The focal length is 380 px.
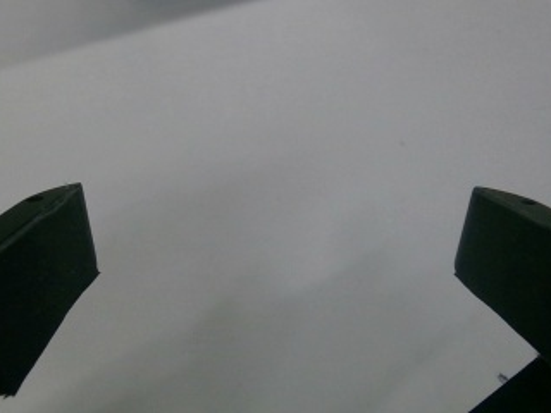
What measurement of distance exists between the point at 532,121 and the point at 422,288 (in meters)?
0.128

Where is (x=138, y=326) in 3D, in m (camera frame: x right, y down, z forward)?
(-0.049, 0.043, 0.130)

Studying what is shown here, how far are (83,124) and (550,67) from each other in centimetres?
27.6

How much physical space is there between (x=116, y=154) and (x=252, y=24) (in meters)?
0.133

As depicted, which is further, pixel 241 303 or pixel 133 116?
pixel 133 116

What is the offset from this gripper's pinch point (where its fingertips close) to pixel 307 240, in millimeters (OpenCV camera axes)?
(11, 12, 44)

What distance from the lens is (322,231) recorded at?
15.9 centimetres

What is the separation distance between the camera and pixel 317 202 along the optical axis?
16.7 cm

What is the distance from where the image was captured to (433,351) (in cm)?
13.5

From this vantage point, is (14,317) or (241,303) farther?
(241,303)

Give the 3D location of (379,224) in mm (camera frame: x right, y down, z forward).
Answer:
(44, 8, 163)

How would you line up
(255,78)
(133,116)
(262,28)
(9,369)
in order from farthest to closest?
(262,28), (255,78), (133,116), (9,369)

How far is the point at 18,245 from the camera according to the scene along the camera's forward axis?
0.063 metres

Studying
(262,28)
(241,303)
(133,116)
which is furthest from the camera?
(262,28)

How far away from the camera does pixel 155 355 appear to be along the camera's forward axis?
125 mm

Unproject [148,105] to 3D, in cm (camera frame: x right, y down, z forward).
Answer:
(-6.7, -5.4, 19.4)

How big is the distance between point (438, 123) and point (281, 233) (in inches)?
4.35

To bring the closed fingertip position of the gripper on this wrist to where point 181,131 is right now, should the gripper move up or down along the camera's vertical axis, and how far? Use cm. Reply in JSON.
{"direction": "up", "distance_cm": 4.0}

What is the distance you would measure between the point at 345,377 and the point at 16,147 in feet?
0.582

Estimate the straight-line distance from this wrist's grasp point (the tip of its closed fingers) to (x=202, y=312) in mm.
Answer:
52

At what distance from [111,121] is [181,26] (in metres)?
0.093

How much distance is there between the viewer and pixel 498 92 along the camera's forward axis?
0.223 m

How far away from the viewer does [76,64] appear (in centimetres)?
20.9

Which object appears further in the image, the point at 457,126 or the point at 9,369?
the point at 457,126

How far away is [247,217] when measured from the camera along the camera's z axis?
0.159 m

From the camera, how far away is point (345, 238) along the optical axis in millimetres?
158

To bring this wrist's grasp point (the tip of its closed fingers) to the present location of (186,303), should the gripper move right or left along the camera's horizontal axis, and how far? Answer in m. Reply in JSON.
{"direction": "left", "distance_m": 0.035}
